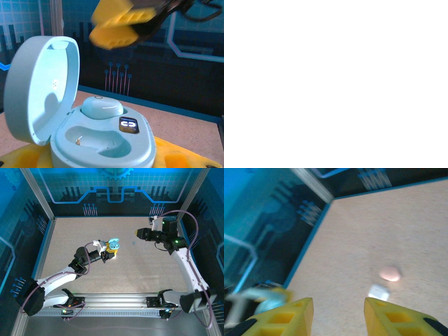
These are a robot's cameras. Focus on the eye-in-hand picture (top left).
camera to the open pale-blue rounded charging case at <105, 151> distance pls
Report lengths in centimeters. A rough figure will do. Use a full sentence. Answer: The open pale-blue rounded charging case at <105, 151> appears at a camera distance of 6 cm.
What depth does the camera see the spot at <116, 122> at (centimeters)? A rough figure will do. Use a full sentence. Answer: The camera is separated from the spot at <116, 122> by 8 cm.
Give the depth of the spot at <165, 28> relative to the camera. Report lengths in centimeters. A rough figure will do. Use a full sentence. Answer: The spot at <165, 28> appears at a camera distance of 63 cm.
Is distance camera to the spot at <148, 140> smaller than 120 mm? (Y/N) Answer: Y
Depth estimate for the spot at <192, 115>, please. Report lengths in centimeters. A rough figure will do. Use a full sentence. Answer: The spot at <192, 115> is at a depth of 67 cm.
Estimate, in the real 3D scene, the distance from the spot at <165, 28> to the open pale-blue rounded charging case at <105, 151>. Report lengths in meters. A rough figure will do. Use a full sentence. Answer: Measured in 3D, the distance from the spot at <165, 28> to the open pale-blue rounded charging case at <105, 151> is 0.64 m.
